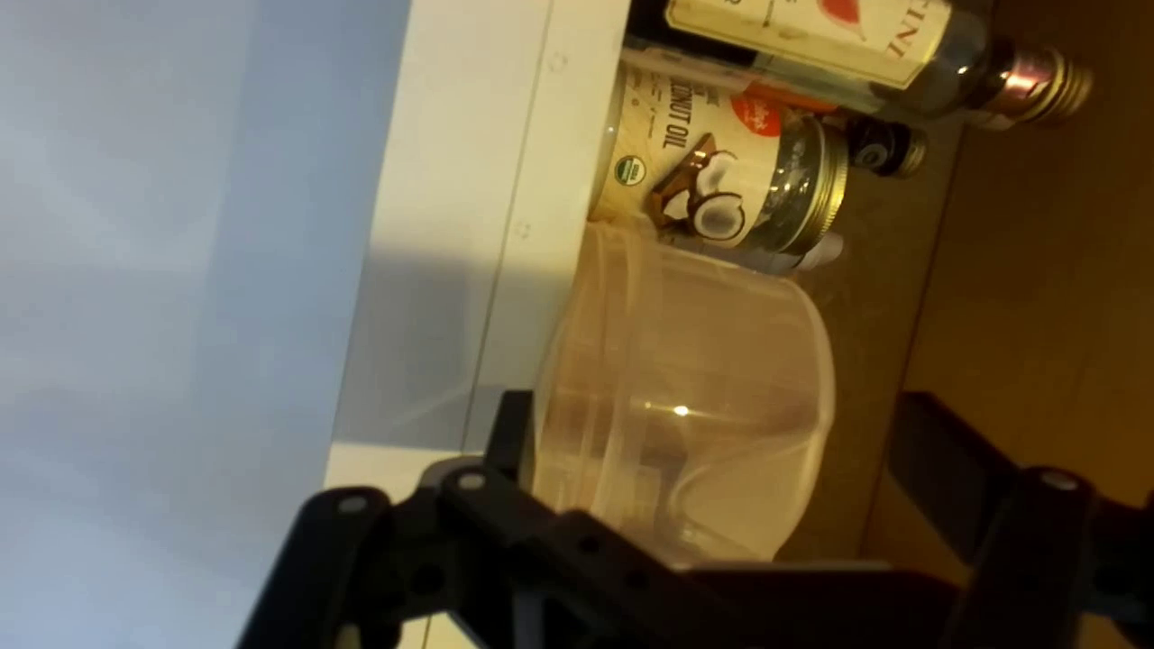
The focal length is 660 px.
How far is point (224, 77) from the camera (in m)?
0.413
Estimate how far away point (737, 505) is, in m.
0.177
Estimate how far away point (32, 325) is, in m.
0.406
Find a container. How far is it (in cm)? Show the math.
Position in the image: (687, 388)
Edge pixels: (548, 368), (821, 449)
Apparent span = sqrt((821 - 548)^2 + (449 - 368)^2) = 285 px
True span: about 7.7 cm
Distance = focal length * true span / apparent span = 660 * 7.7 / 285 = 17.8 cm
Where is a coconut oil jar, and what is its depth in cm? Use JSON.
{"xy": [723, 169], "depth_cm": 30.5}
